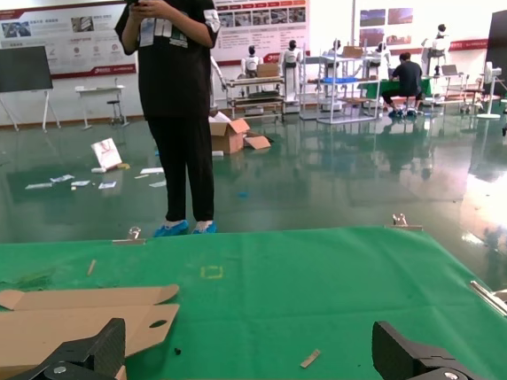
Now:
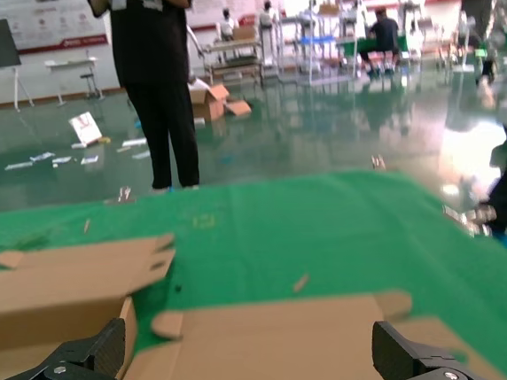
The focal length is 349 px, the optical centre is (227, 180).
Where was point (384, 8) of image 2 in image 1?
[408, 53]
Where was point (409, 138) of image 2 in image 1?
[431, 183]
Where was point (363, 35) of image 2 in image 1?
[386, 78]
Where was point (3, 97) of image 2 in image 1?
[33, 118]
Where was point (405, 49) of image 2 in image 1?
[428, 93]
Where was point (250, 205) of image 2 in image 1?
[261, 258]
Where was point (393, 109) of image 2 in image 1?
[415, 152]
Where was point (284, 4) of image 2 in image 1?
[309, 45]
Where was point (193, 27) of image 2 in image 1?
[219, 62]
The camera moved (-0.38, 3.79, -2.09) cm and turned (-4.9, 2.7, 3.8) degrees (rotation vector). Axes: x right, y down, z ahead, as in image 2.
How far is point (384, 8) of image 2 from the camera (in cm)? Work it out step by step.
Same point in image 1: (408, 53)
Lens distortion: small
With the camera's turn undone = (408, 53) rotated by (4.9, -2.7, -3.8) degrees = (384, 10)
Parallax in y = 10 - 8 = 2 px, too small to triangulate
Estimated depth ≈ 541.0 cm
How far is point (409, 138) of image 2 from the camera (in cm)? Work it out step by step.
Same point in image 1: (431, 183)
Lens distortion: small
With the camera's turn undone = (431, 183) rotated by (4.9, -2.7, -3.8) degrees = (409, 141)
Parallax in y = 141 - 138 = 3 px, too small to triangulate
Estimated depth ≈ 313.8 cm
